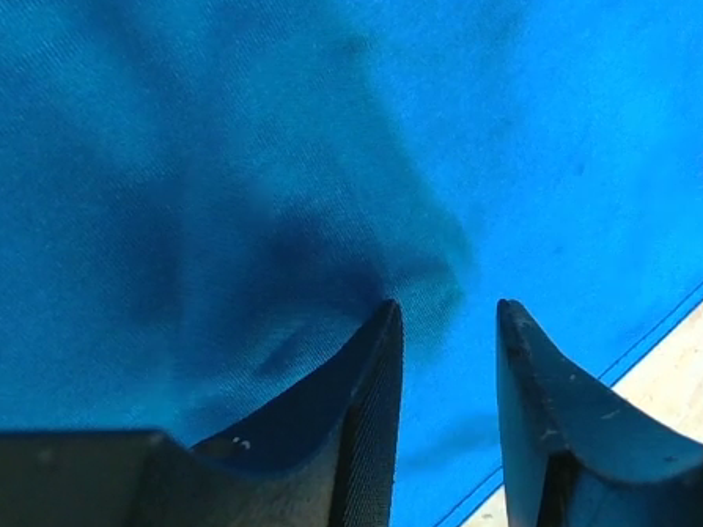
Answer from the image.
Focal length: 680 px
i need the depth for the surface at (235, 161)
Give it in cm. 12.4 cm
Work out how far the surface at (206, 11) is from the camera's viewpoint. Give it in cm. 11.3 cm
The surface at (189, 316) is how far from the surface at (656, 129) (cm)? 12.0 cm
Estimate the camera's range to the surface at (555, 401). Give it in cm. 8.7 cm
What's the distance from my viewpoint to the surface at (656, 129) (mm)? 163 mm
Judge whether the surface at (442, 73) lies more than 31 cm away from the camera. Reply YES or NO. NO
